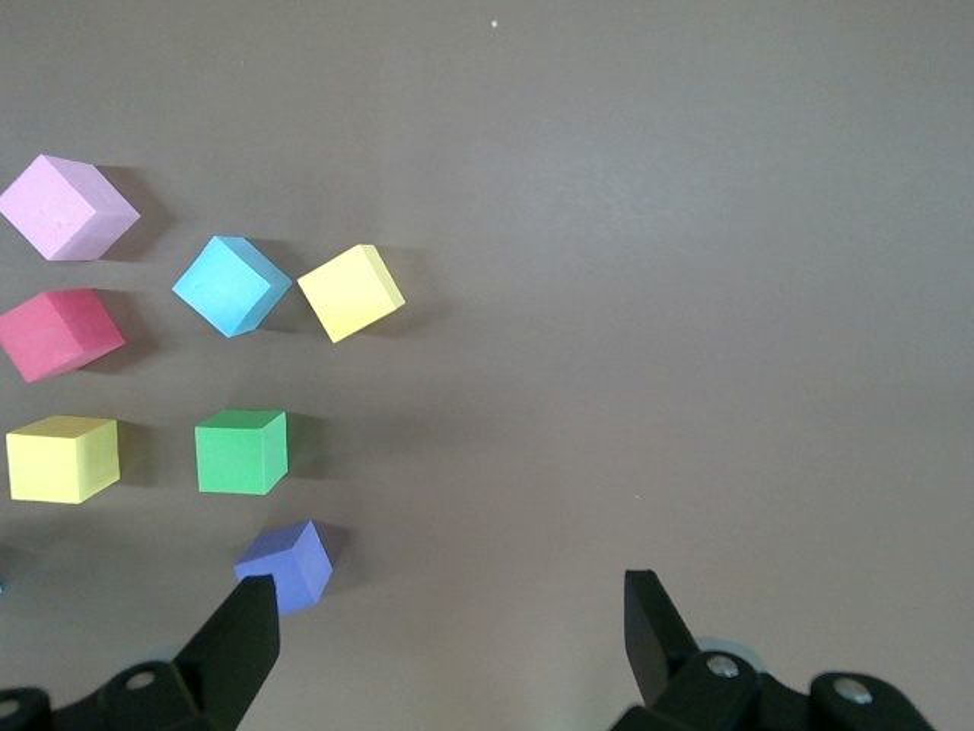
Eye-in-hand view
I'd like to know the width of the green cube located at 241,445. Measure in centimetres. about 7.8 centimeters
